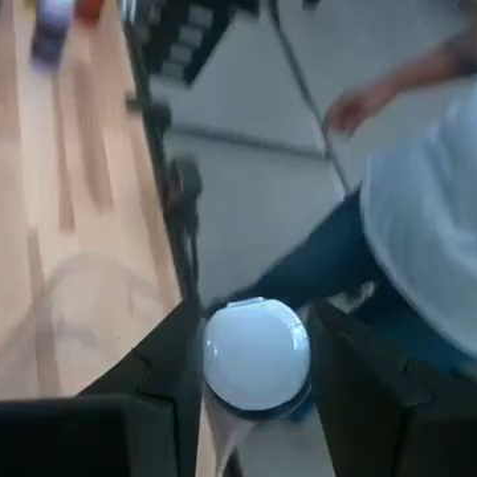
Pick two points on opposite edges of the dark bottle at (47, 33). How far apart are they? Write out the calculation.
True size ≈ 3.2 cm
Endpoints: (34, 31), (66, 36)
Size in pixels = sqrt((66 - 34)^2 + (36 - 31)^2) = 32 px
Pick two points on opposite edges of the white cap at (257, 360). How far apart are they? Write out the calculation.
True size ≈ 2.6 cm
Endpoints: (257, 298), (257, 410)
Size in pixels = 410 - 298 = 112 px
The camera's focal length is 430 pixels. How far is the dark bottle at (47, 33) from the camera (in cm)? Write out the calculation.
Distance from the camera = focal length * true size / size in pixels = 430 * 3.2 / 32 = 43.0 cm
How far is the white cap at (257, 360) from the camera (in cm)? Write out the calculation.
Distance from the camera = focal length * true size / size in pixels = 430 * 2.6 / 112 = 10.0 cm
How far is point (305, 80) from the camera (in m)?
2.538
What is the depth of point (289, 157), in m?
2.108
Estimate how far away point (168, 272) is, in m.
0.451
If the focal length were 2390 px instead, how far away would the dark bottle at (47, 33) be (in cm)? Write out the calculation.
Distance from the camera = focal length * true size / size in pixels = 2390 * 3.2 / 32 = 239.0 cm
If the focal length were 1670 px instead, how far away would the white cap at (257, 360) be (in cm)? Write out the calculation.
Distance from the camera = focal length * true size / size in pixels = 1670 * 2.6 / 112 = 38.8 cm
